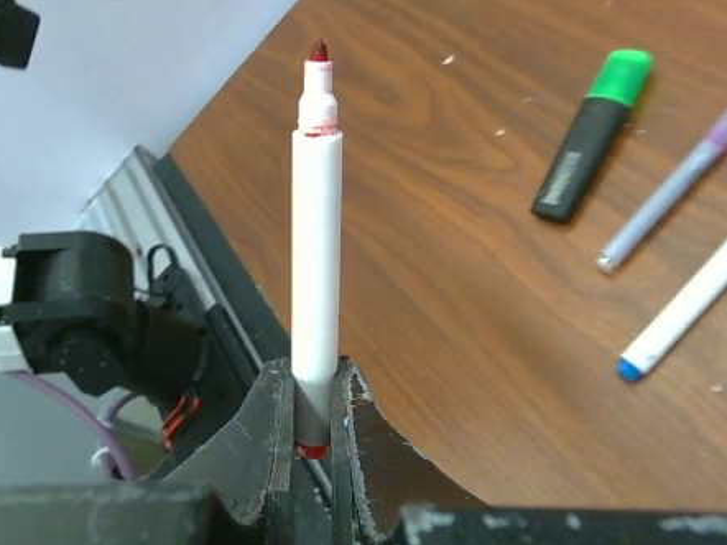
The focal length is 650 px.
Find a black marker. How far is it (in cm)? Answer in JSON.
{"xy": [597, 124], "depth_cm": 35.5}
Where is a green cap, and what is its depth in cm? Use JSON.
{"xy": [624, 74], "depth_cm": 35.5}
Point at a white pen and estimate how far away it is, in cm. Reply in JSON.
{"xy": [316, 139], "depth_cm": 11.2}
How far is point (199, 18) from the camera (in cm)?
63.1
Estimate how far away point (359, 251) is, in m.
0.45
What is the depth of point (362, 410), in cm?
10.9
